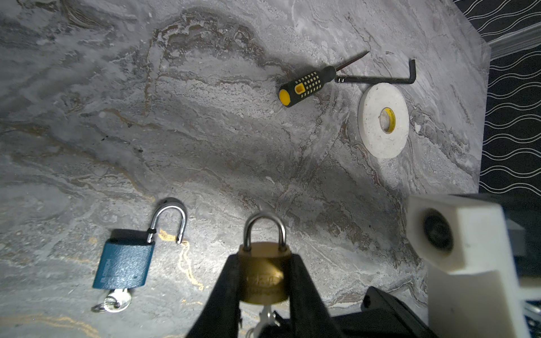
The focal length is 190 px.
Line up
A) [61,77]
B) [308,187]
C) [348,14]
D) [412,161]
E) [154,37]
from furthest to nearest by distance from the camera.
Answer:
[412,161], [348,14], [308,187], [154,37], [61,77]

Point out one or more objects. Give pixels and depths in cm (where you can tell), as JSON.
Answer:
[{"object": "small silvery key", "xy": [268, 317]}, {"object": "brass padlock", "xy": [264, 272], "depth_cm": 8.0}, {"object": "black hex key", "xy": [382, 80], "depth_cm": 32.1}, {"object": "black-and-yellow screwdriver", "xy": [307, 85], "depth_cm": 22.6}, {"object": "blue padlock", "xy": [126, 263], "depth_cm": 16.1}, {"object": "white tape roll", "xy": [383, 120], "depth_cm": 32.3}]

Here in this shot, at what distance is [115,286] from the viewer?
15.8cm

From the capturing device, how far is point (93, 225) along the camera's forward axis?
0.536 feet

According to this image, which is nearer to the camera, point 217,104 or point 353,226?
point 217,104

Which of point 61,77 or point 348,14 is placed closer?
point 61,77

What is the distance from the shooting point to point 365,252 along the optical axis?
0.30 m

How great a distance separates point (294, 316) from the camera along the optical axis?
0.06 m

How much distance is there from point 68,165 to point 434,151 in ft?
1.86

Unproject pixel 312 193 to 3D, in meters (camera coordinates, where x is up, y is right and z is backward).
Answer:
(-0.046, 0.064, -0.261)

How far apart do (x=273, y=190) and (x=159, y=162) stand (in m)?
0.13

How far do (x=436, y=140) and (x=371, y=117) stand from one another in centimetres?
21.9

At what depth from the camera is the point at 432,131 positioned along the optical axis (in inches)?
15.43

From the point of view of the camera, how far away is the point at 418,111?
1.216 ft

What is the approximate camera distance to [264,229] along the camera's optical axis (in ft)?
0.76

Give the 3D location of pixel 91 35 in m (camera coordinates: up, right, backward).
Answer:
(0.099, -0.151, -0.163)

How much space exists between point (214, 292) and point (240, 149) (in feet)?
0.53

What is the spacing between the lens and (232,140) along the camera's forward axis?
21.5 cm
